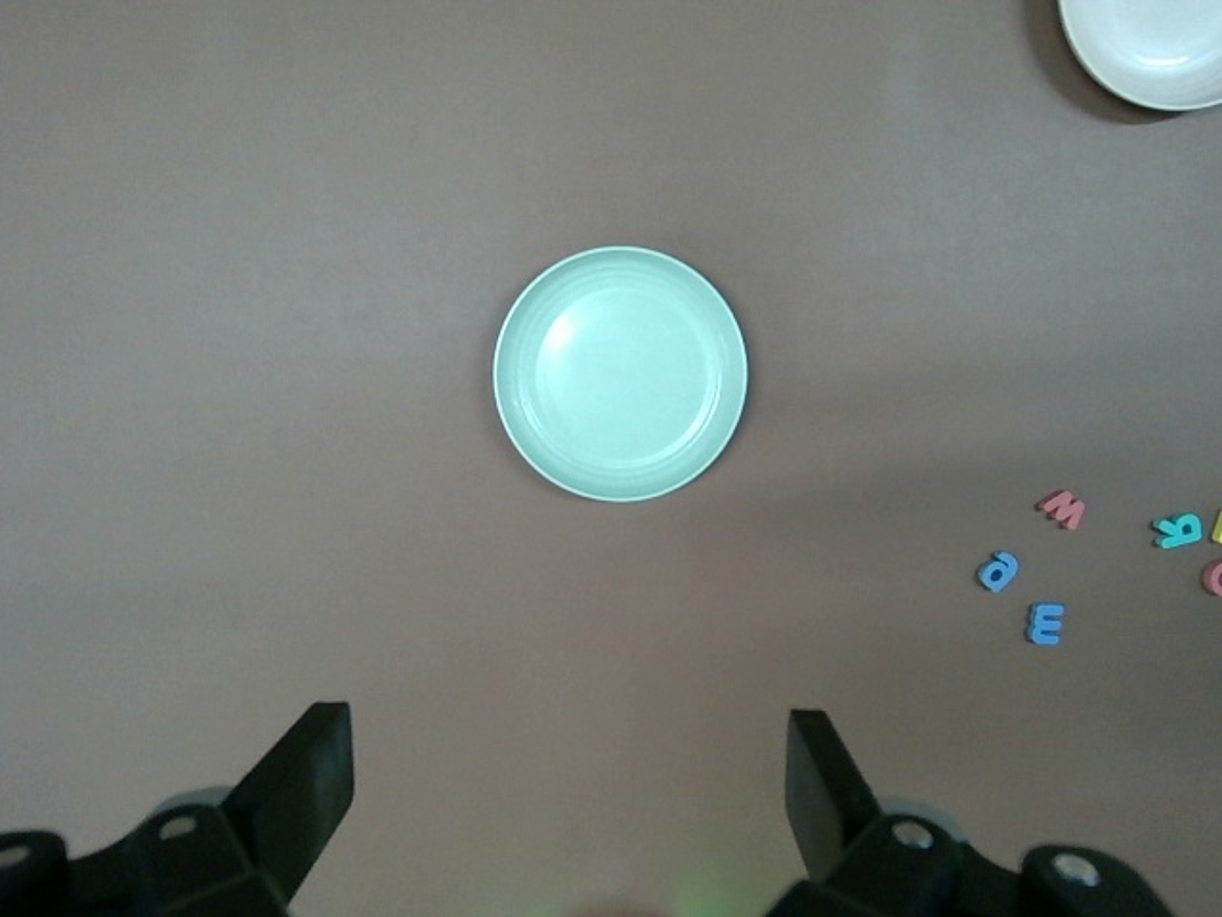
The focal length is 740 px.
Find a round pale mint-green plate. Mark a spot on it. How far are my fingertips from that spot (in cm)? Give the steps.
Where the fingertips would meet: at (570, 746), depth ≈ 16.4 cm
Round pale mint-green plate: at (621, 354), depth ≈ 59.8 cm
Ahead = object depth - fingertip depth = 59.8 - 16.4 = 43.4 cm
Right of the fingertips ≈ 1.4 cm
Down from the fingertips ≈ -15.3 cm
Straight-line distance = sqrt(ahead^2 + right^2 + down^2) = sqrt(43.4^2 + 1.4^2 + (-15.3)^2) = 46.0 cm
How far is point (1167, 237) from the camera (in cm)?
59.1
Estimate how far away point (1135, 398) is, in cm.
61.4
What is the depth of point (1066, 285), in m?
0.60
